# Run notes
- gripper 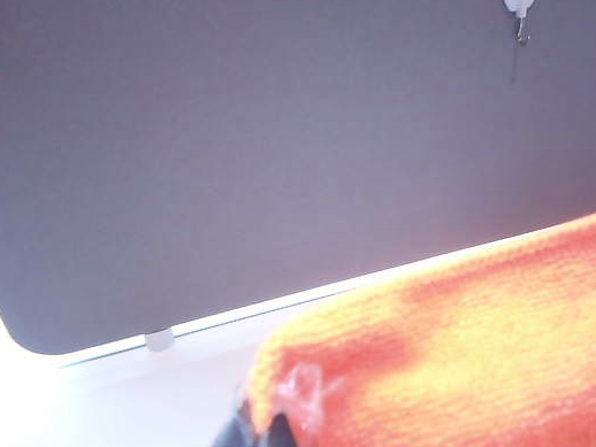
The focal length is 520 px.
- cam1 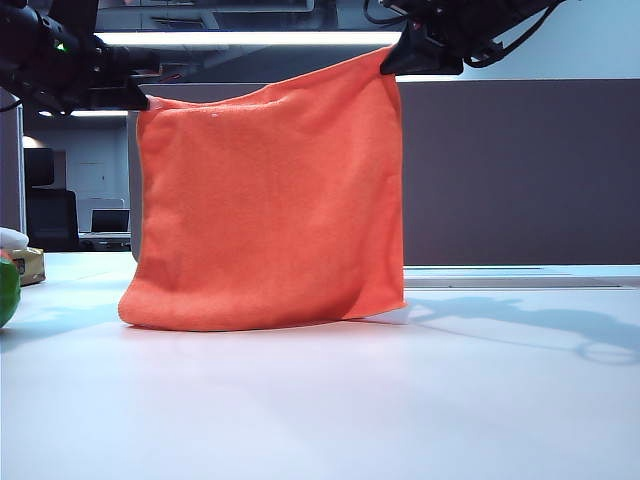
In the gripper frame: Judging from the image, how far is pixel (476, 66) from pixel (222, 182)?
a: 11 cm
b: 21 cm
b
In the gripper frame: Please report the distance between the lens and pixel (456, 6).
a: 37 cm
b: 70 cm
a
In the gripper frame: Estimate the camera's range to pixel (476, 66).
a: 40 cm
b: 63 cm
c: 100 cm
a
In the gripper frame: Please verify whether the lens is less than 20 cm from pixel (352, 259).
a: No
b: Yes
a
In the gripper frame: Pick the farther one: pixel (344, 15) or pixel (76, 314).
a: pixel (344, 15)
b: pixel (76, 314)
b
